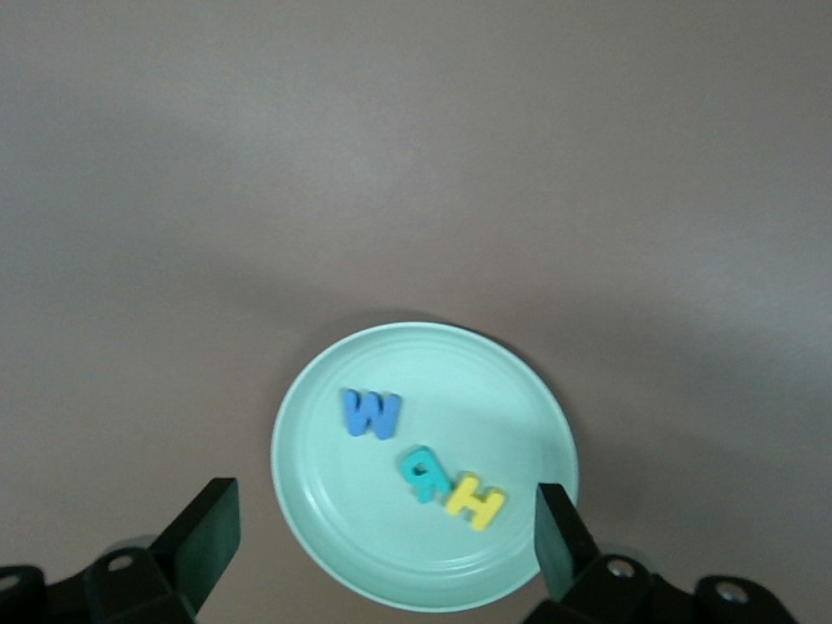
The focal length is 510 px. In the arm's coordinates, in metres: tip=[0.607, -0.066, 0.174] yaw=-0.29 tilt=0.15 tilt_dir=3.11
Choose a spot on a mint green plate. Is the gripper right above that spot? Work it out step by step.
Mint green plate: at (475, 406)
Going straight down, the gripper lands at: (442, 377)
Error right in the image: about 0.022 m
Error up in the image: about -0.020 m
Image right, in the arm's axes = (cos(yaw), sin(yaw)) = (cos(-0.29), sin(-0.29)) = (0.958, -0.286)
Image up, in the arm's axes = (-sin(yaw), cos(yaw)) = (0.286, 0.958)
Move = error right * image right + error up * image up = 0.022 * (0.958, -0.286) + (-0.020) * (0.286, 0.958) = (0.015, -0.025) m
Target = tip + move = (0.607, -0.066) + (0.015, -0.025) = (0.622, -0.091) m
Length of the move = sqrt(0.015^2 + (-0.025)^2) = 0.029 m
Lined up (within 0.02 m)? 0.029 >= 0.02, so no
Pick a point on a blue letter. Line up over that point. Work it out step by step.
Blue letter: at (377, 410)
Going straight down, the gripper lands at: (442, 377)
Error right in the image: about -0.044 m
Error up in the image: about -0.021 m
Image right, in the arm's axes = (cos(yaw), sin(yaw)) = (cos(-0.29), sin(-0.29)) = (0.958, -0.286)
Image up, in the arm's axes = (-sin(yaw), cos(yaw)) = (0.286, 0.958)
Move = error right * image right + error up * image up = -0.044 * (0.958, -0.286) + (-0.021) * (0.286, 0.958) = (-0.048, -0.008) m
Target = tip + move = (0.607, -0.066) + (-0.048, -0.008) = (0.559, -0.074) m
Length of the move = sqrt((-0.048)^2 + (-0.008)^2) = 0.049 m
Already lined up (within 0.02 m)? 0.049 >= 0.02, so no
